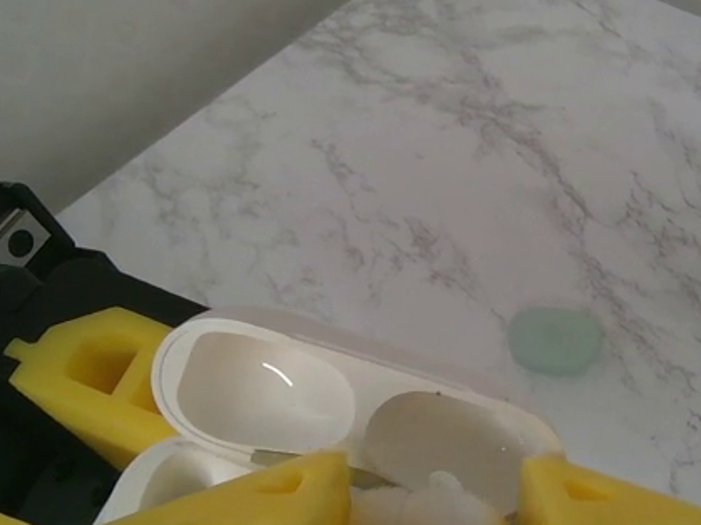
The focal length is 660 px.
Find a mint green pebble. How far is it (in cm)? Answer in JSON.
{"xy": [551, 340], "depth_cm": 45.5}
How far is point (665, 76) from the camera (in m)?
0.57
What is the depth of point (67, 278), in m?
0.12
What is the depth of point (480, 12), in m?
0.68
